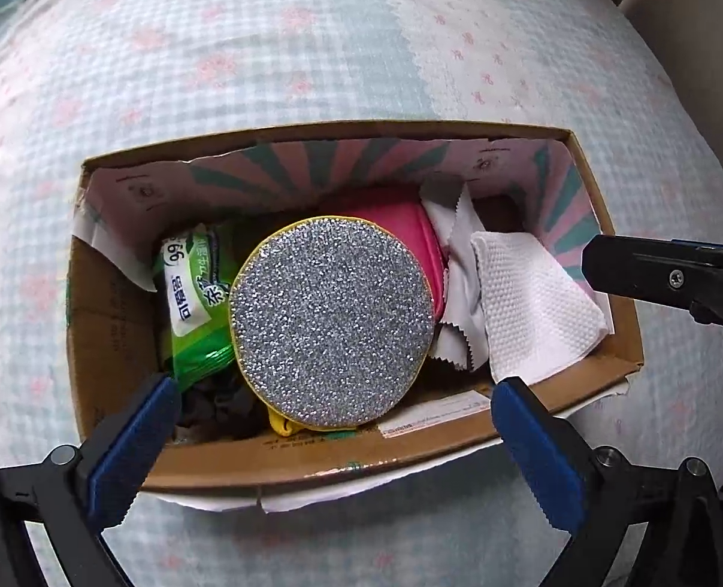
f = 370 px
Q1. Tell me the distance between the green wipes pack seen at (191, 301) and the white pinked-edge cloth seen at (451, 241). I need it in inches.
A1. 6.0

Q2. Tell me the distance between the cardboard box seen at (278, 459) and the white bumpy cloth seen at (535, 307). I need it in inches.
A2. 7.5

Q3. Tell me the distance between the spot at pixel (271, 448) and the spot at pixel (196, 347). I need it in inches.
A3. 2.7

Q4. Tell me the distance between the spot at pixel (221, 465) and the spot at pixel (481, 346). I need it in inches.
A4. 6.0

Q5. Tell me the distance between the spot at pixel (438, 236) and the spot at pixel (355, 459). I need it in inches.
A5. 5.4

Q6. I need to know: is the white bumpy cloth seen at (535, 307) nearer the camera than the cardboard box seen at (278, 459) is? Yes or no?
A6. no

